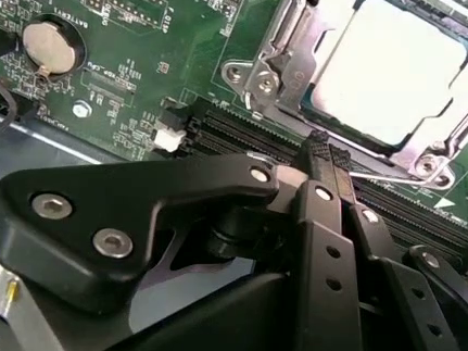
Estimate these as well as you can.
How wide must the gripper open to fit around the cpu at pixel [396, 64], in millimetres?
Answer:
Approximately 42 mm.
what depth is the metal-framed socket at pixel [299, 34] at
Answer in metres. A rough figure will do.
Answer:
Roughly 0.14 m.
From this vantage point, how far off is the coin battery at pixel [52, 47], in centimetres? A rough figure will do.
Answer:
Looks like 16 cm.
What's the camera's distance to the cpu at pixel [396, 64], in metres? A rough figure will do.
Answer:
Somewhere near 0.14 m.
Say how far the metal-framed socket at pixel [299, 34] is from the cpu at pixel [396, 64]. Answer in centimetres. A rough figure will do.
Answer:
The distance is about 3 cm.
